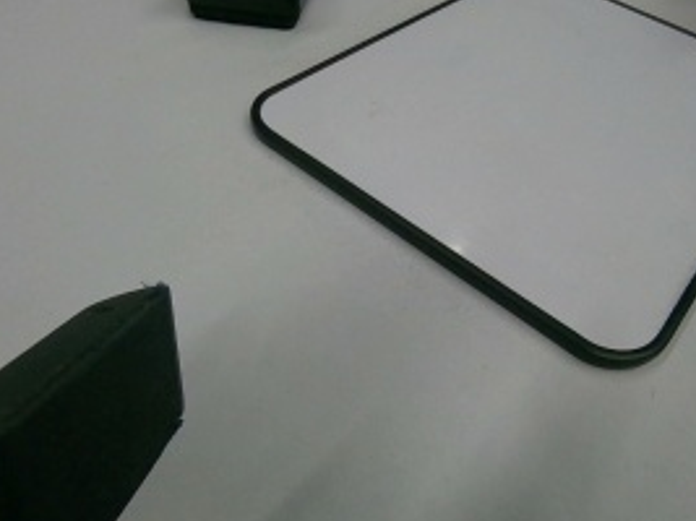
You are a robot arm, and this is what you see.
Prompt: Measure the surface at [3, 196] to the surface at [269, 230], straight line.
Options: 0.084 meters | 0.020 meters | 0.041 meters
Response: 0.084 meters

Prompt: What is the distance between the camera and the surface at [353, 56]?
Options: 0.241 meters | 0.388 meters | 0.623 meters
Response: 0.241 meters

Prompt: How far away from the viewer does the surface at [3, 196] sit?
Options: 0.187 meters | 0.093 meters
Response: 0.187 meters

